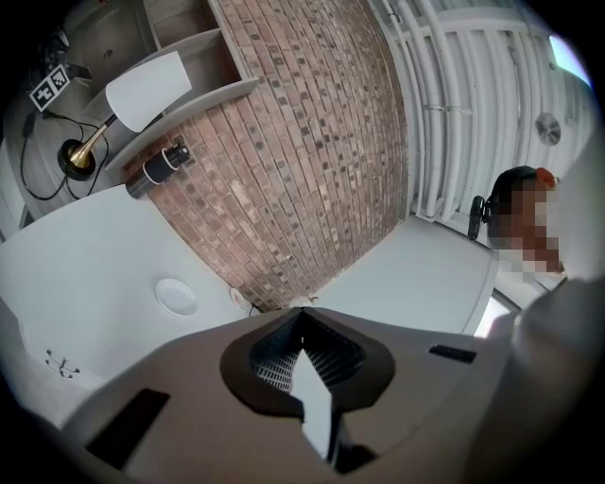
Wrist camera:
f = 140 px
Quick one: depth of the spot at column 202, row 195? Reply in plain English. -> Looking through the camera, the spot at column 202, row 195 is about 51.5cm away.
Quick one: depth of the dish at column 178, row 296? Reply in plain English. -> Looking through the camera, the dish at column 178, row 296 is about 35.0cm away.
Quick one: depth of the spot at column 199, row 226? Reply in plain English. -> Looking through the camera, the spot at column 199, row 226 is about 56.1cm away.
Quick one: depth of the spot at column 250, row 163? Reply in plain English. -> Looking through the camera, the spot at column 250, row 163 is about 55.0cm away.
Quick one: depth of the spot at column 202, row 279? Reply in plain English. -> Looking through the camera, the spot at column 202, row 279 is about 54.9cm away.
